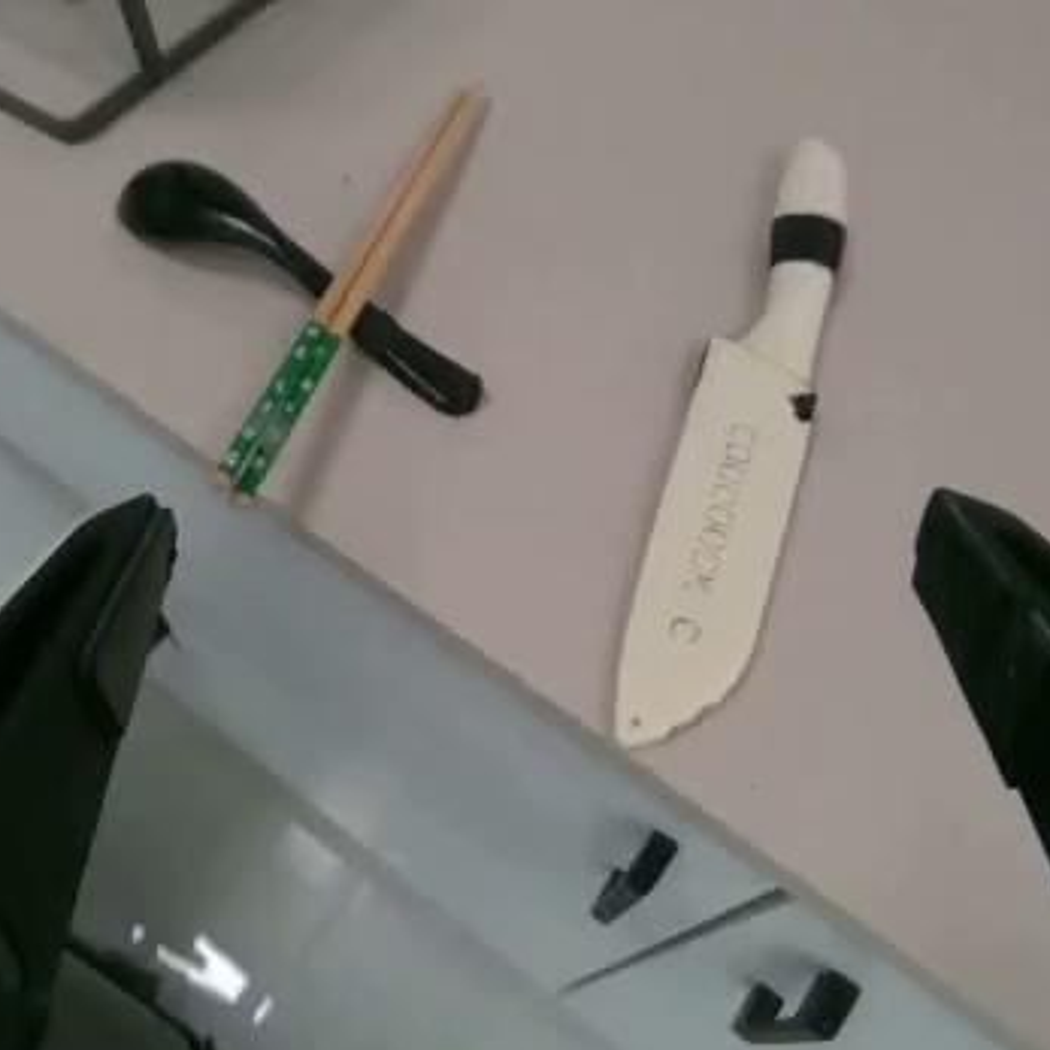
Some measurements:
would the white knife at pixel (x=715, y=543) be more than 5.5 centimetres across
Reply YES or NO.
NO.
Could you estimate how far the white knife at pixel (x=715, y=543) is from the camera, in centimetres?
Close to 29 centimetres.
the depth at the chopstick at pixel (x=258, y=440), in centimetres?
The chopstick at pixel (x=258, y=440) sits about 30 centimetres away.
